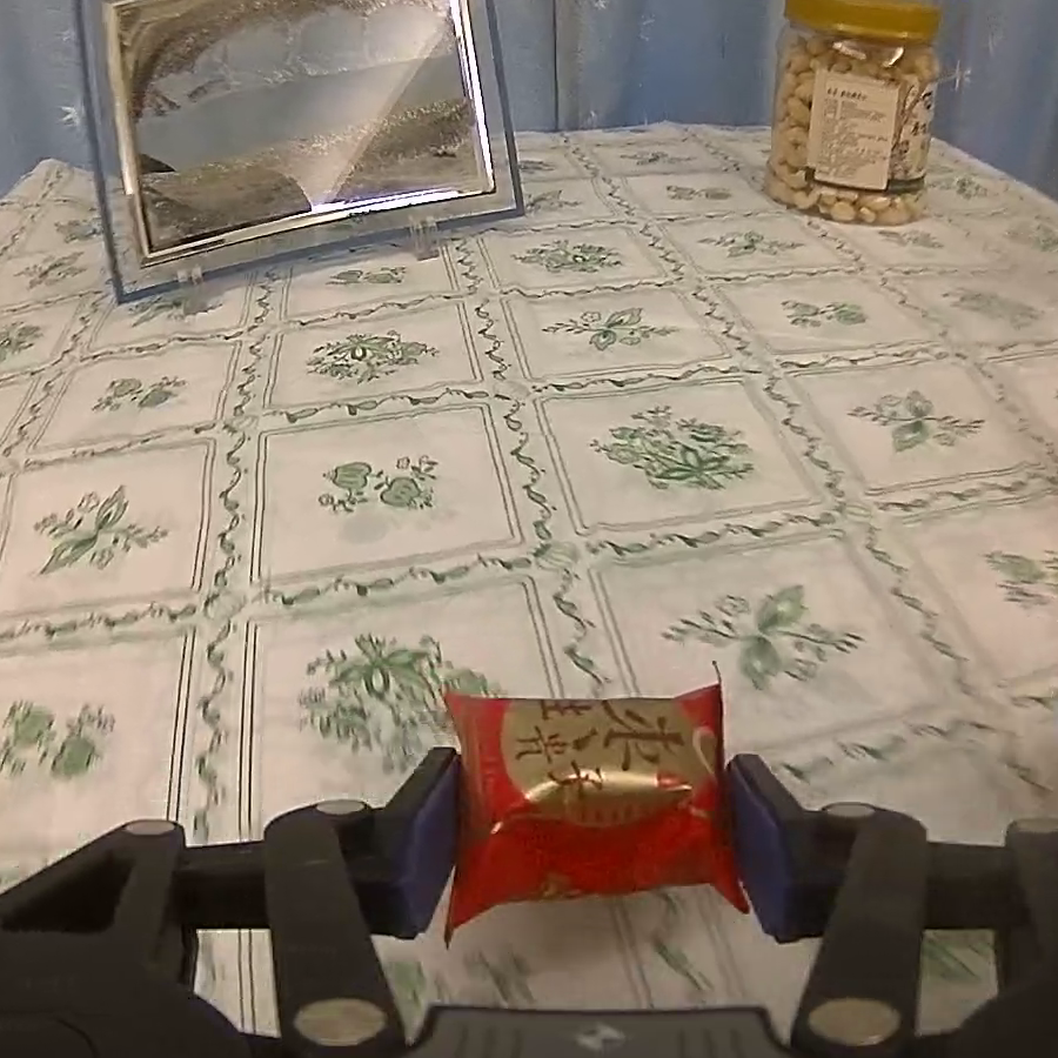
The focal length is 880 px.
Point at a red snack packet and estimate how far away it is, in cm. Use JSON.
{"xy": [584, 798], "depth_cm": 13.6}
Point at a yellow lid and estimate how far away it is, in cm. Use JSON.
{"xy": [827, 7], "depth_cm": 41.7}
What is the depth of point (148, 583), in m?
0.250
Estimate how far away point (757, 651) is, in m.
0.238
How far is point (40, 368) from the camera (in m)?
0.348
